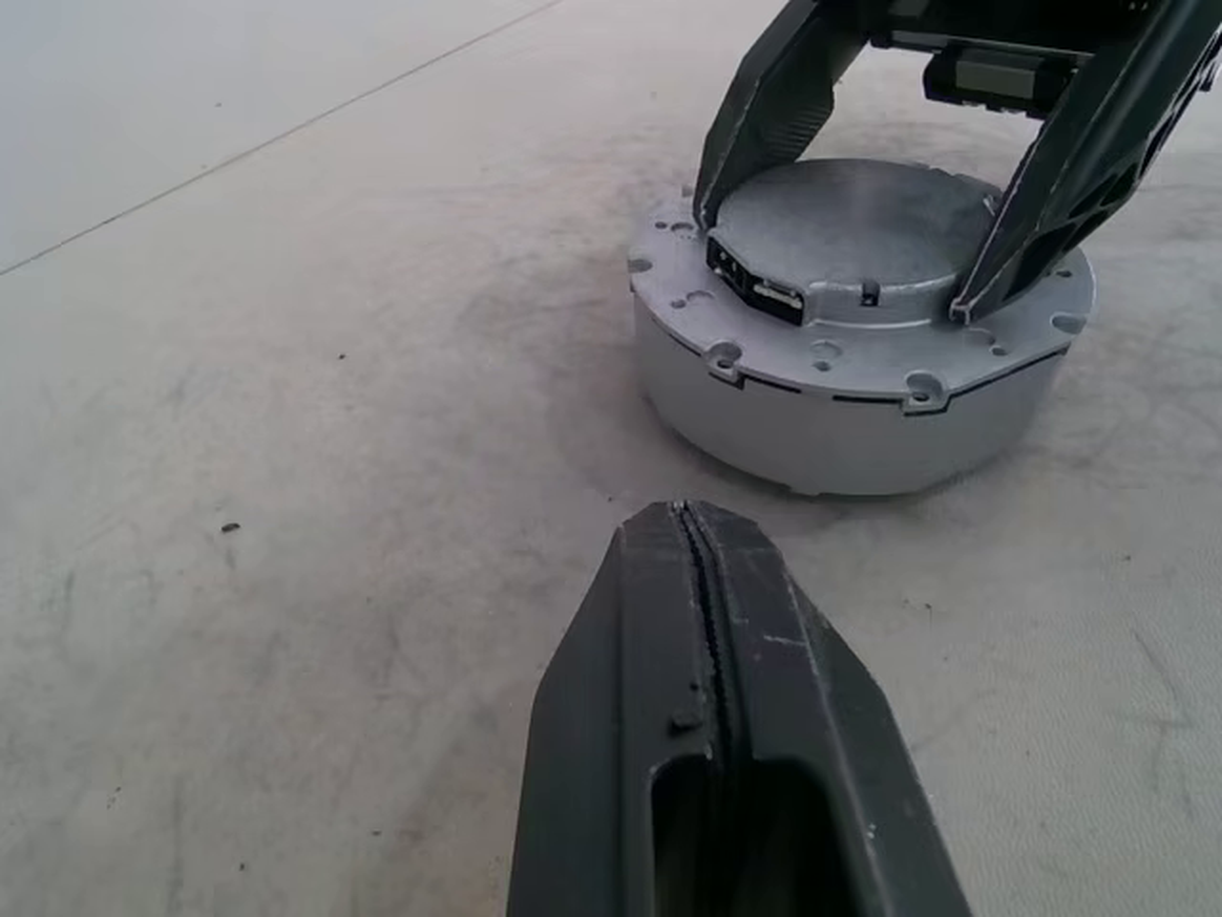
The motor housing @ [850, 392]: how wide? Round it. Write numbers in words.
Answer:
Eight centimetres
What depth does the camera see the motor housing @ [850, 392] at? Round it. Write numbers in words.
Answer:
Twelve centimetres
